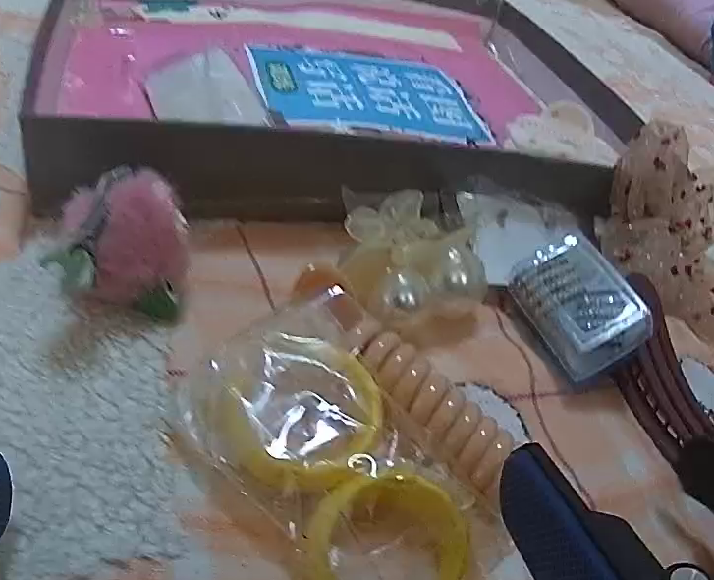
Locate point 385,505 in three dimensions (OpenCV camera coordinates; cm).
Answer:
(0.7, 4.8, 13.0)

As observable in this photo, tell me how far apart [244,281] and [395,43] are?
251mm

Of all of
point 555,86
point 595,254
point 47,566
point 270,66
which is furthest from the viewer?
point 555,86

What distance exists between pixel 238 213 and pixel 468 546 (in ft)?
0.42

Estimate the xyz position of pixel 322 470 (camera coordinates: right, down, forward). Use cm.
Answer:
(-0.7, 3.9, 12.6)

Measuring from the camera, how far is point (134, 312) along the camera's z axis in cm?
15.5

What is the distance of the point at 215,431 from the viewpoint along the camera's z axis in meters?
0.14

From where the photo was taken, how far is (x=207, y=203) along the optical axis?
19.4 cm

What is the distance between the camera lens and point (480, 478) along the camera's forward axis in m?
0.14

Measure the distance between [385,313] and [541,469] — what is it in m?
0.07

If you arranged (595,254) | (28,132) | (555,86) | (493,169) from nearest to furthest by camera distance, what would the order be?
(28,132) < (595,254) < (493,169) < (555,86)

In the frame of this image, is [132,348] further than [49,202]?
No

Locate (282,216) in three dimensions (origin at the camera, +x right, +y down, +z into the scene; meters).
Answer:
(-0.026, -0.025, 0.208)

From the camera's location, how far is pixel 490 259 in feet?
0.69

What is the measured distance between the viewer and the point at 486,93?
0.35 meters

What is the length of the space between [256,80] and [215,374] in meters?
0.19

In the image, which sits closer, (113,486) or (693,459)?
(113,486)

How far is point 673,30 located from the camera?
2.544 ft

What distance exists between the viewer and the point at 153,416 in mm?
135

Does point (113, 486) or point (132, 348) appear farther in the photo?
point (132, 348)

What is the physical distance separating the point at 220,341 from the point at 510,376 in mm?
87

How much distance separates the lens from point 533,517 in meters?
0.10
